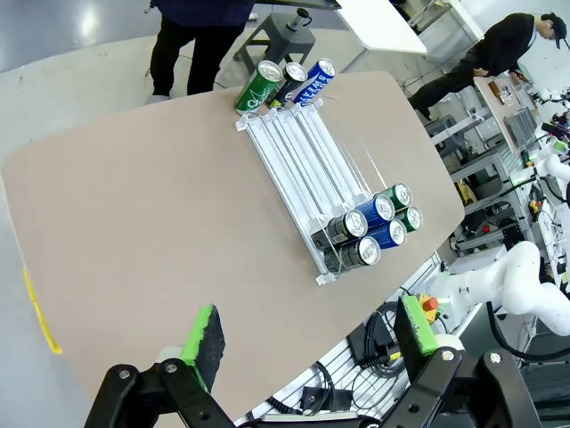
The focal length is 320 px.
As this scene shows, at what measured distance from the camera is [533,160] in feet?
7.144

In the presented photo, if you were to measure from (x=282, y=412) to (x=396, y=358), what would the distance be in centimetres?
37.0

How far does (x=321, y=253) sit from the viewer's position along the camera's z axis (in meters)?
0.667

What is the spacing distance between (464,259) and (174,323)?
2426 mm

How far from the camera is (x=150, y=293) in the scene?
48.8 cm

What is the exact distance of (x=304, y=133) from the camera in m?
0.744

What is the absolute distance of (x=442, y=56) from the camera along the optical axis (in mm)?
3408

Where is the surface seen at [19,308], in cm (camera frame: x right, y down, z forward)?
(-110.7, 32.4, 94.8)

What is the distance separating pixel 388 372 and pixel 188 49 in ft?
6.403

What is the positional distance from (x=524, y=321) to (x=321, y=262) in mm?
3821

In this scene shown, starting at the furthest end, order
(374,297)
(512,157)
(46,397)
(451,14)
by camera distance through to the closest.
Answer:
(451,14) → (512,157) → (46,397) → (374,297)

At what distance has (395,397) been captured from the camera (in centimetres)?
85.9

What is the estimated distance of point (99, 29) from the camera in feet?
4.729

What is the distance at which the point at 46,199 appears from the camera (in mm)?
430

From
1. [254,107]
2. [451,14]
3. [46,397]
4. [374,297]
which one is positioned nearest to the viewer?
[254,107]

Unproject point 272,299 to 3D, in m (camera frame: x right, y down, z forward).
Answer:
(-0.034, 0.131, 0.596)

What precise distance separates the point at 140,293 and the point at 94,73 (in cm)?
155.1

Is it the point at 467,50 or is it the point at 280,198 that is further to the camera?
the point at 467,50

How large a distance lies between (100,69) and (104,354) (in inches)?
64.57

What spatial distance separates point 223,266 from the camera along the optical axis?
22.27 inches

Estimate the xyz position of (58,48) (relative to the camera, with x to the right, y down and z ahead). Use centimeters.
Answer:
(-133.1, -103.5, 128.2)

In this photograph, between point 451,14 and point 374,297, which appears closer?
point 374,297

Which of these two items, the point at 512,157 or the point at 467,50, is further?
the point at 467,50
